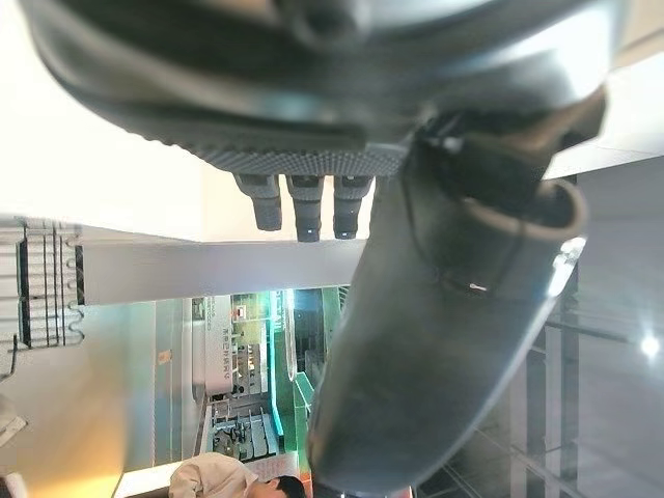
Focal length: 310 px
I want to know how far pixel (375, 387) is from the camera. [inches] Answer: 2.9 inches from the camera.
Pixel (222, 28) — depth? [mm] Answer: About 43 millimeters.
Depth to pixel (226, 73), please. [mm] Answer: Pixel (226, 73) sits about 48 millimeters away.
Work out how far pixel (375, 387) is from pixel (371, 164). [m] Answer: Estimated: 0.051 meters.
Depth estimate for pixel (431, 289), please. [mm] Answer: Pixel (431, 289) sits about 62 millimeters away.
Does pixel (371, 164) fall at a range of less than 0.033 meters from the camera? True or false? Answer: False.
